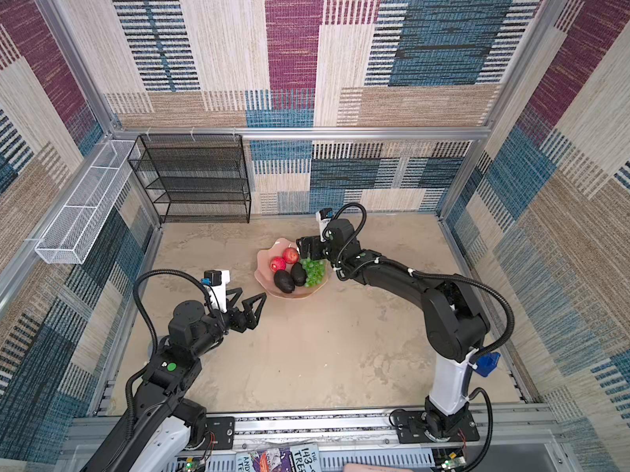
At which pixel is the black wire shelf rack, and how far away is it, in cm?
(184, 178), 112.4 cm
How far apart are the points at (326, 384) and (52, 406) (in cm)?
67.7
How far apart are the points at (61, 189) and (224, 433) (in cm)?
73.8
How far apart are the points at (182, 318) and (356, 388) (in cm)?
53.3
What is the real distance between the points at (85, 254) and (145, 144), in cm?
44.3
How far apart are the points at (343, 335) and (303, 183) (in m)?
0.584
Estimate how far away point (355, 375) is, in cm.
84.4
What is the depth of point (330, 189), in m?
1.182
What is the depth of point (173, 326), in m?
0.538
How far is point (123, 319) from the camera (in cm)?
101.3
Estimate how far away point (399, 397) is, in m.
0.804
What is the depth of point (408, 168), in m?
1.117
